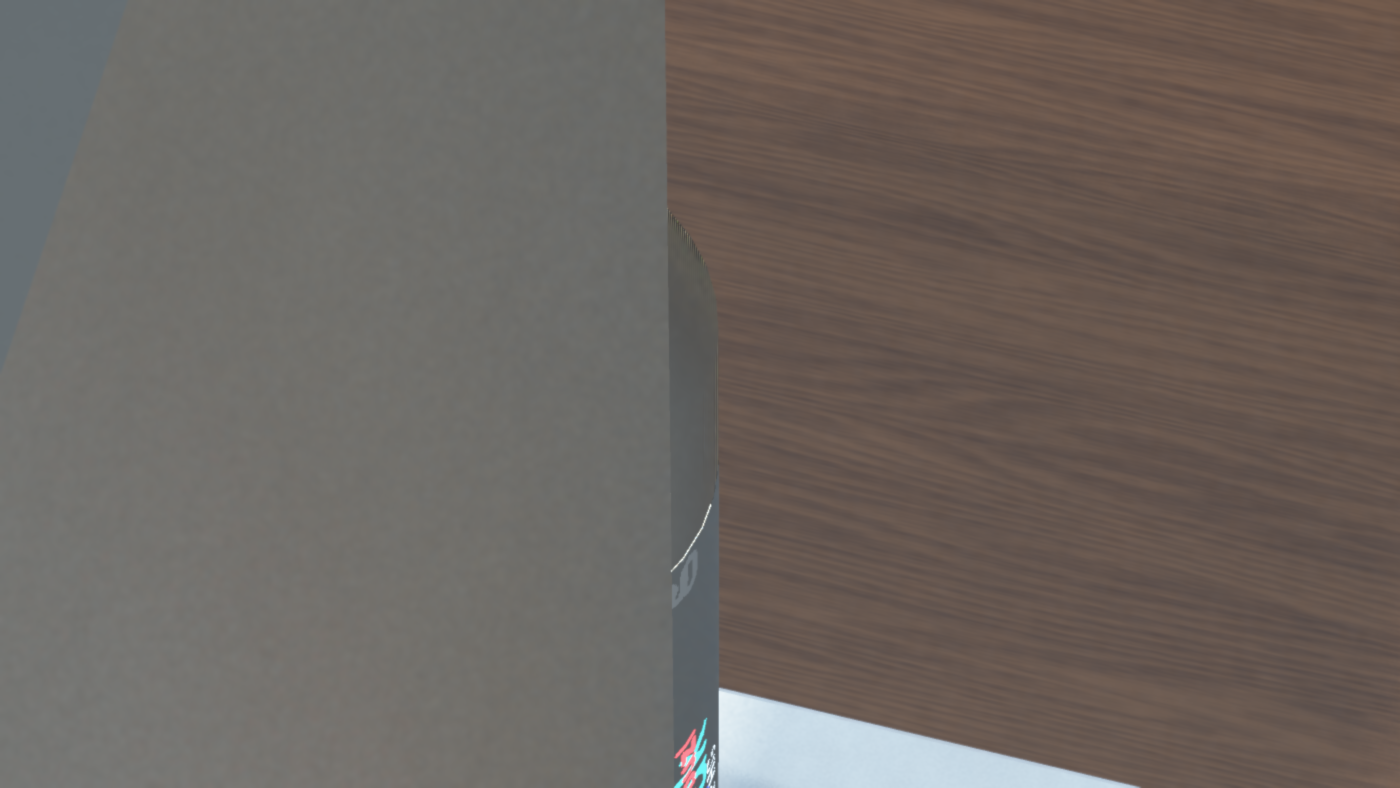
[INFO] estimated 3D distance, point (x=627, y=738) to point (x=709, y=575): 11.9 cm
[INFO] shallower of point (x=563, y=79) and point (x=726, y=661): point (x=563, y=79)
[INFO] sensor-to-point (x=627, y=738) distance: 73.7 cm
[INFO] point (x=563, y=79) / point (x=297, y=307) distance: 13.7 cm
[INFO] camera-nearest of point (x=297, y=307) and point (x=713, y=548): point (x=297, y=307)
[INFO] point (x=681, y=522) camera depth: 82.4 cm
